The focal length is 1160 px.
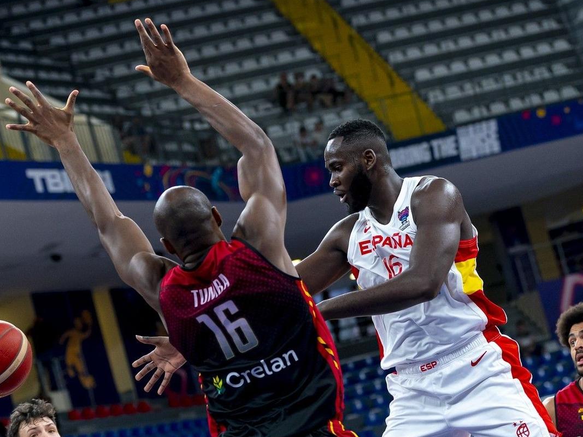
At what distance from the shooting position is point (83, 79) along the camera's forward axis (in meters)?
23.7

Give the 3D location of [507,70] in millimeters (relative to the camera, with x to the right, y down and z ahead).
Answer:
(4411, -3024, 23437)

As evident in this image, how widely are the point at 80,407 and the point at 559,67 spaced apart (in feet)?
37.8

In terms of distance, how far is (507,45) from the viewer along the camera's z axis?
78.5 ft

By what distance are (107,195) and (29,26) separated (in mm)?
21267

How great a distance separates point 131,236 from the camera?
3.98 metres

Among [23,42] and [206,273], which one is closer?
[206,273]

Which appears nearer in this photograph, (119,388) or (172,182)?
(172,182)

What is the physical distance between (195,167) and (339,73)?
587 centimetres

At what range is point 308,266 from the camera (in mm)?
4813

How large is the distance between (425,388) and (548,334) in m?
18.0

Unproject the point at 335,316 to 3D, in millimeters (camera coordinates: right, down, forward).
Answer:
(153, 335, 4018)

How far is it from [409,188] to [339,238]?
394 mm

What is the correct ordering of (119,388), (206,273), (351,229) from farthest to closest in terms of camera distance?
(119,388) → (351,229) → (206,273)

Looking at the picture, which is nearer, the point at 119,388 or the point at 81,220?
the point at 81,220

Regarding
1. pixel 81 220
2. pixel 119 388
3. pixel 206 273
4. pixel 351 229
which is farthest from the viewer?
pixel 119 388

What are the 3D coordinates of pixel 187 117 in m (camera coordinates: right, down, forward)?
(-2.02, -1.97, 22.85)

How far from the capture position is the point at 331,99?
21.9 metres

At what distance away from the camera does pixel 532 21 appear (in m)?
24.4

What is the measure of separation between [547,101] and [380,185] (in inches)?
731

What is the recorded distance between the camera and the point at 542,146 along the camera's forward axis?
2049 cm

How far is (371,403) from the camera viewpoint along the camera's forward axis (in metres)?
20.1

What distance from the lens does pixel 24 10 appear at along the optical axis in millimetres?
24818
